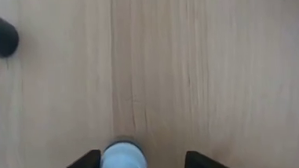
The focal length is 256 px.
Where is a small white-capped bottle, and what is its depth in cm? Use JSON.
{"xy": [123, 167], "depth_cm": 9.0}
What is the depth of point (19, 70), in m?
0.133
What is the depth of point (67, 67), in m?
0.130
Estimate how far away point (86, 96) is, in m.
0.129
